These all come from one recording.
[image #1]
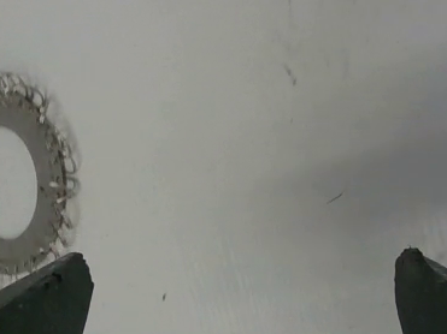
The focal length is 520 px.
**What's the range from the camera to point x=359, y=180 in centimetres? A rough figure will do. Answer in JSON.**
{"result_cm": 25}

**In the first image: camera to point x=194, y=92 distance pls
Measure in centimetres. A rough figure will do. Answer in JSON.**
{"result_cm": 30}

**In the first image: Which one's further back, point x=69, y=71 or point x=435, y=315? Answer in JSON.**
{"result": "point x=69, y=71"}

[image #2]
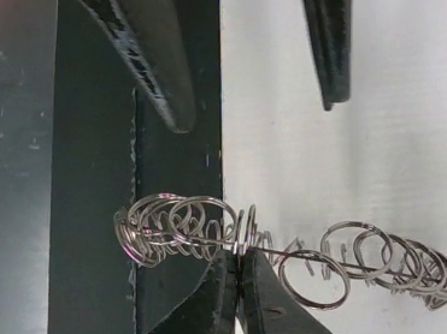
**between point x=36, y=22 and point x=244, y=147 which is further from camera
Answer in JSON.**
{"result": "point x=36, y=22"}

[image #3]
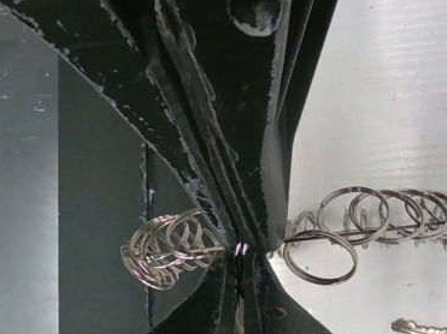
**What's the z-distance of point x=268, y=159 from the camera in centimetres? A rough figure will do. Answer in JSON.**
{"result_cm": 11}

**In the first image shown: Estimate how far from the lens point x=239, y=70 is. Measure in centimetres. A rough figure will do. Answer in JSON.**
{"result_cm": 29}

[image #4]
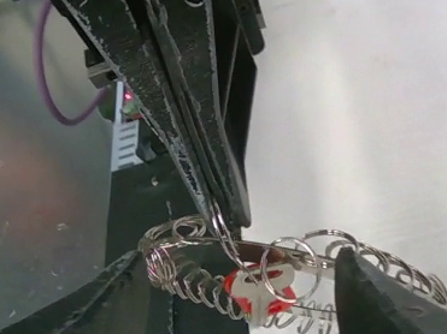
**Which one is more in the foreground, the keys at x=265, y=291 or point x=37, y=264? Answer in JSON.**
{"result": "keys at x=265, y=291"}

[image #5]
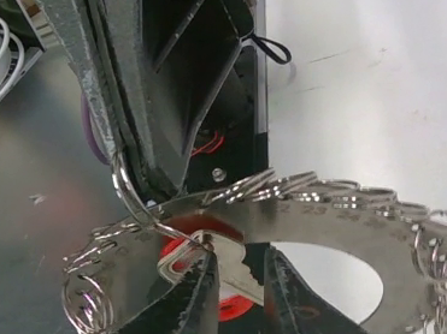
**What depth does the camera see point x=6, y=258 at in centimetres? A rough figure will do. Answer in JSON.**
{"result_cm": 56}

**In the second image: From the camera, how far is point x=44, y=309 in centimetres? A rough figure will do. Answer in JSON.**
{"result_cm": 37}

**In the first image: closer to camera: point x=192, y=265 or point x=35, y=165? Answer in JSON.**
{"result": "point x=192, y=265"}

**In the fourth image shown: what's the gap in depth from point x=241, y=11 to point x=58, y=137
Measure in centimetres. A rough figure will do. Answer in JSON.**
{"result_cm": 35}

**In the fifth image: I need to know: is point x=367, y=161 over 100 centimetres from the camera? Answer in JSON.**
{"result": false}

